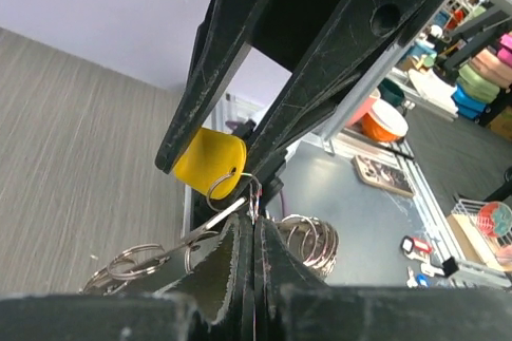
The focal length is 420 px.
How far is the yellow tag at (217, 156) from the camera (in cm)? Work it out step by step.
Actual span ≈ 2.3 cm
Opposite edges: (196, 189), (231, 135)
Apparent span = √((231 − 196)² + (189 − 135)²) = 64 px
Depth = focal length × actual span / apparent span = 420 × 2.3 / 64 = 15.1 cm
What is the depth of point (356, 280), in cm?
61.7
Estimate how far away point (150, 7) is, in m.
0.656
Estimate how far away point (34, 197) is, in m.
0.447
